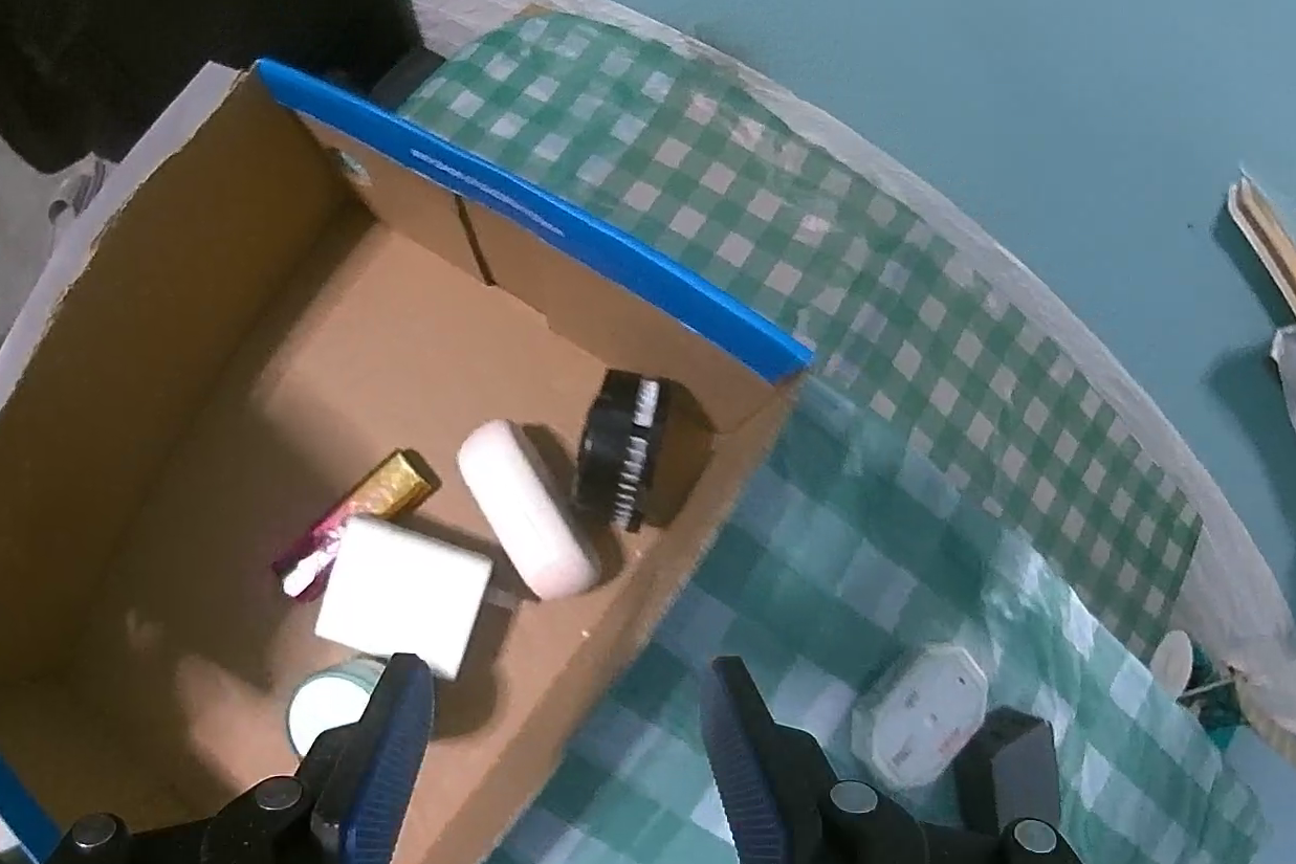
The breadth of the white charger block at (x=402, y=591) is about 6 cm.
Seen from the camera, the white charger block at (x=402, y=591) lies at a depth of 24 cm.
